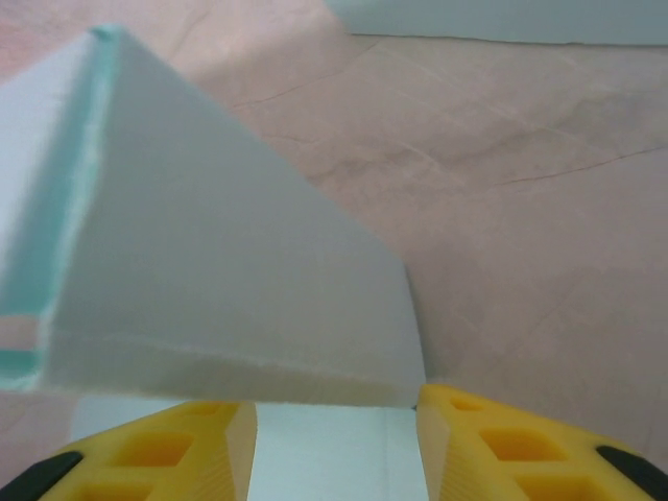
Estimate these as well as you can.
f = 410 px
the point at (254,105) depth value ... 175 mm
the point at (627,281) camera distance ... 101 mm
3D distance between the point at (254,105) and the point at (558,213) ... 126 mm
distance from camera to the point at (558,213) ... 110 mm
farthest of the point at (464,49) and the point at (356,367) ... the point at (464,49)
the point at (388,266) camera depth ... 118 mm
